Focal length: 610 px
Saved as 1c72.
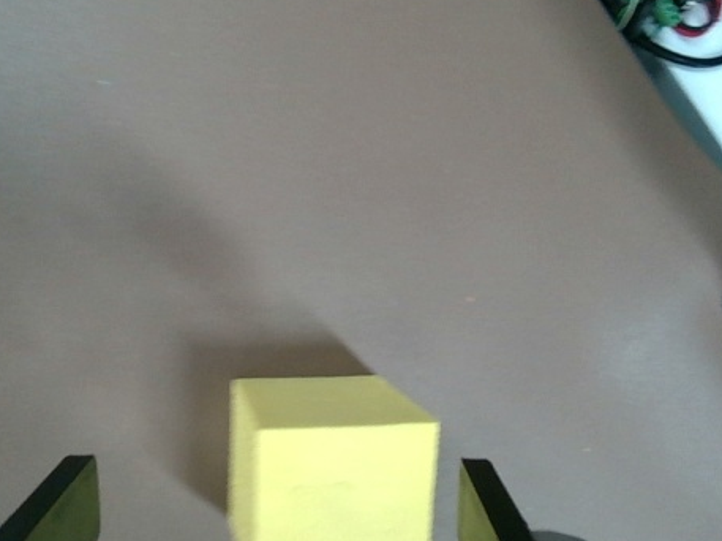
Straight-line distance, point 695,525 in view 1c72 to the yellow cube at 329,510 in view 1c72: 23.2 cm.
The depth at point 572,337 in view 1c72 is 29.6 cm.
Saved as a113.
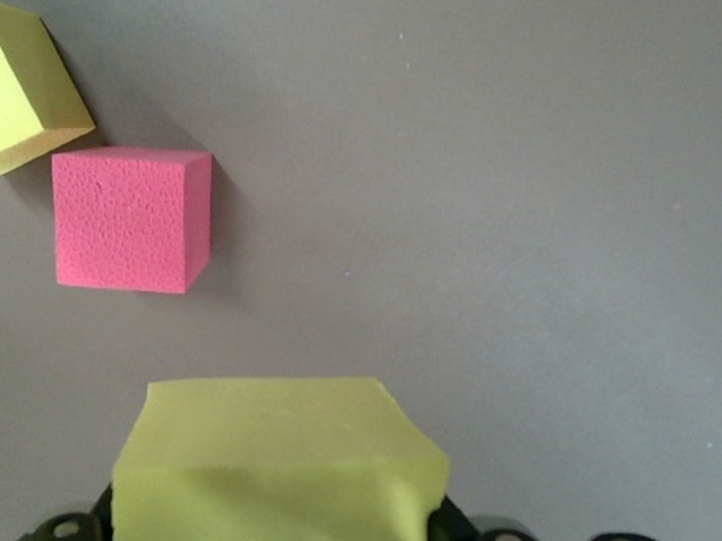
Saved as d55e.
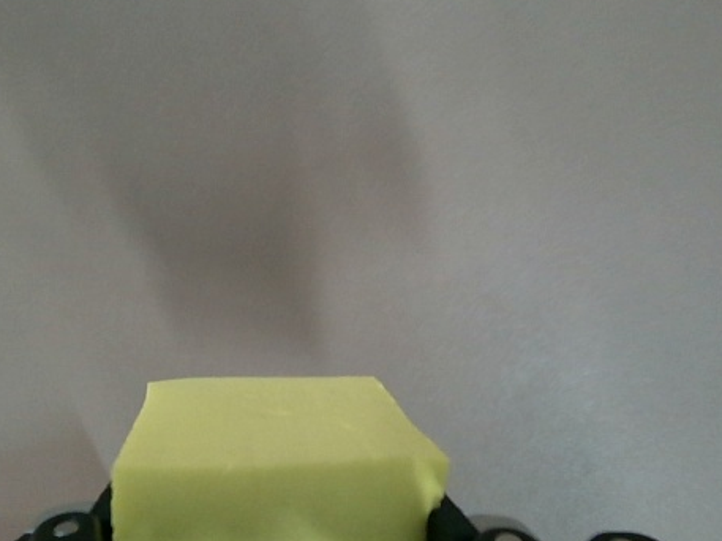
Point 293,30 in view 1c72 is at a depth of 24.1 cm.
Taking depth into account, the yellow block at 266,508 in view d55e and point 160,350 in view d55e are 16.7 cm apart.
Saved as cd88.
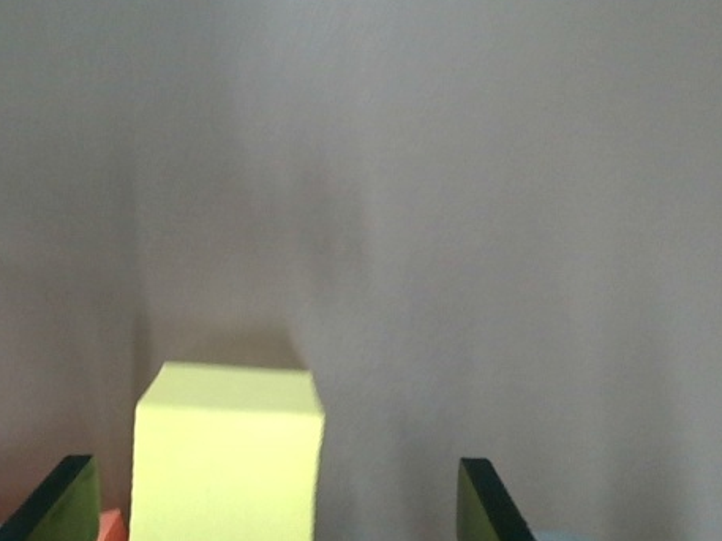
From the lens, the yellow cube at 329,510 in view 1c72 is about 20.1 cm away.
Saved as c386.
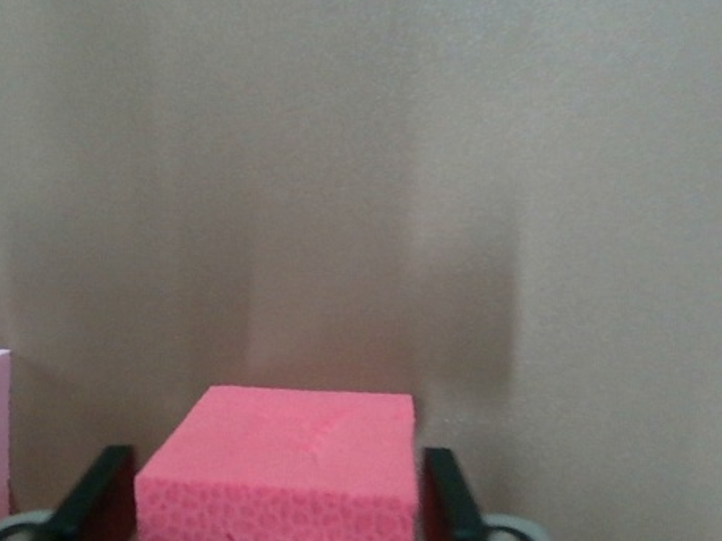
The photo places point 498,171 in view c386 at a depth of 17.0 cm.
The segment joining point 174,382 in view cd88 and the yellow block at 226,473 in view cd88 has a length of 4.7 cm.
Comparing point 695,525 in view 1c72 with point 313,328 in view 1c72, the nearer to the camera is point 313,328 in view 1c72.
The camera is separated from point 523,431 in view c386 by 17.9 cm.
